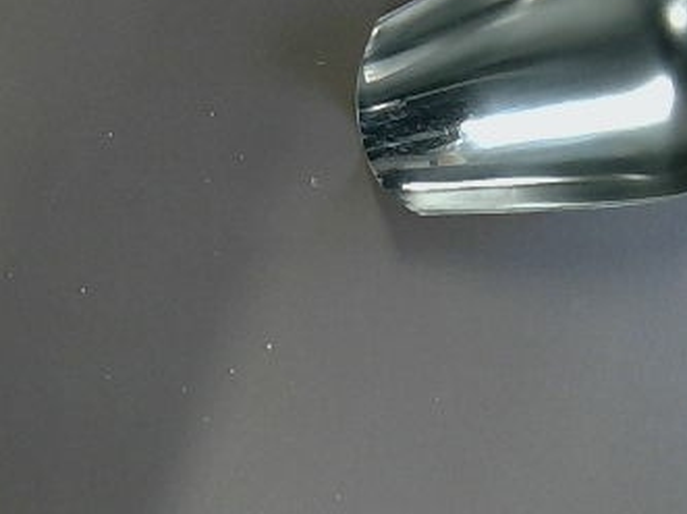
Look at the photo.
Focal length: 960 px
Range to pixel column 202, row 71? (Unit: m)
~0.358 m

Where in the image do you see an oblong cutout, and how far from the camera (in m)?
not in frame

Work out how far the metal scoop seen at column 578, row 63 is from the camera's viewpoint. (Unit: m)
~0.332 m

